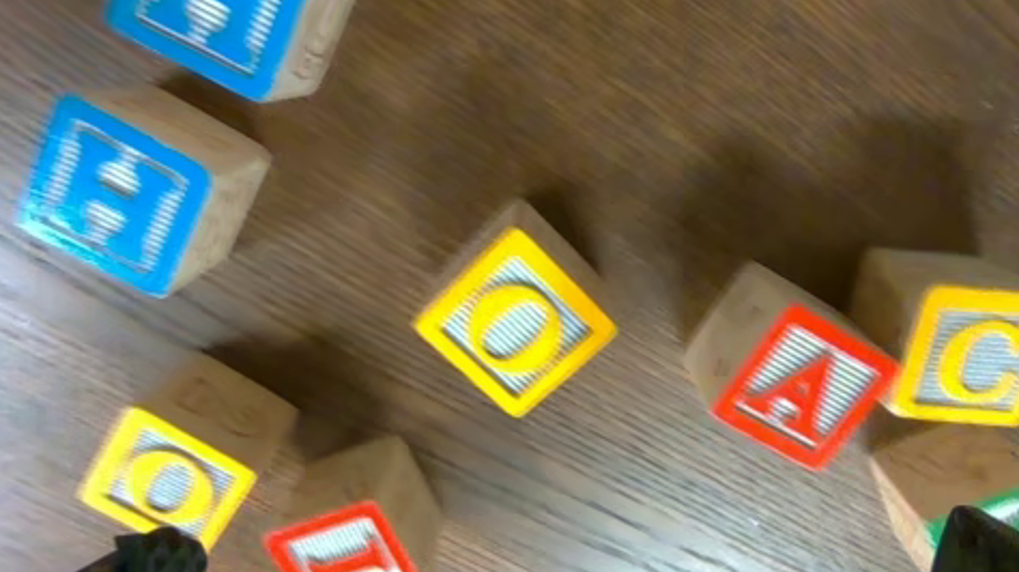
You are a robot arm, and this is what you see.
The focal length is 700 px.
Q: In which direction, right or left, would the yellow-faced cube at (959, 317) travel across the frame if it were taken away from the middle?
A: right
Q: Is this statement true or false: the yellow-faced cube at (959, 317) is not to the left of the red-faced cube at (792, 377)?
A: true
